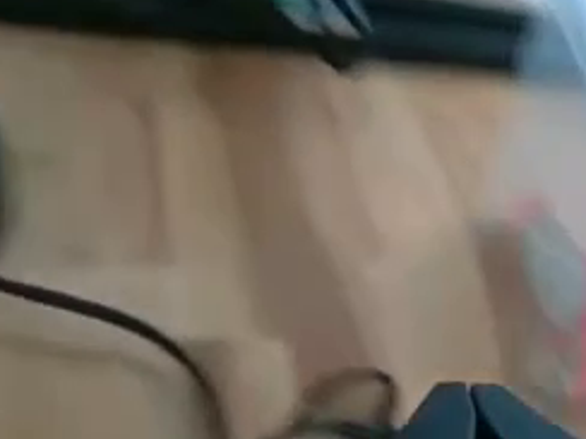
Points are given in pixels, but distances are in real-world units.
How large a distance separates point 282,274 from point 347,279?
0.099ft

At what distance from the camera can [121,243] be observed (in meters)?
0.35

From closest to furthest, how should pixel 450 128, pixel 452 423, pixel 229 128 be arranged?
pixel 452 423
pixel 229 128
pixel 450 128

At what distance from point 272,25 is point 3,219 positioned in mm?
212

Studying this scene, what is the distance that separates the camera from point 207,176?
15.53 inches

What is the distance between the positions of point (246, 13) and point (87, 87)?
0.347ft

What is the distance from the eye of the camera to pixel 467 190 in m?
0.43

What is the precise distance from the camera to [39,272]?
33.2 cm

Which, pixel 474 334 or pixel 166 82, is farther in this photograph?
pixel 166 82

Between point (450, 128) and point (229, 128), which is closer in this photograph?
point (229, 128)

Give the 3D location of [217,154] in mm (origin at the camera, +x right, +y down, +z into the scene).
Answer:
(-36, -32, 408)

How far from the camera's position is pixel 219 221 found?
1.223ft

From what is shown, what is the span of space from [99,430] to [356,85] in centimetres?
27.5

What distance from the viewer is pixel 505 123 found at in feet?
1.59

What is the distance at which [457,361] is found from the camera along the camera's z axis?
335 mm

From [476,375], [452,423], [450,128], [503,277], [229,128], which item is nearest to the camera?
[452,423]

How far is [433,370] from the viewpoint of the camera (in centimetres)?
32.8

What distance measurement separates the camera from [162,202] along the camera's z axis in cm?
37.5

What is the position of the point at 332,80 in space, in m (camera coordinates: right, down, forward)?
(0.026, -0.084, 0.481)

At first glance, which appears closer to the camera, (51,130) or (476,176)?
(51,130)

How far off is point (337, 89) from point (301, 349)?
0.658 ft

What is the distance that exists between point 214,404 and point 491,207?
0.20 meters

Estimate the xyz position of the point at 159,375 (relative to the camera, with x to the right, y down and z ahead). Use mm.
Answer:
(-50, 60, 304)
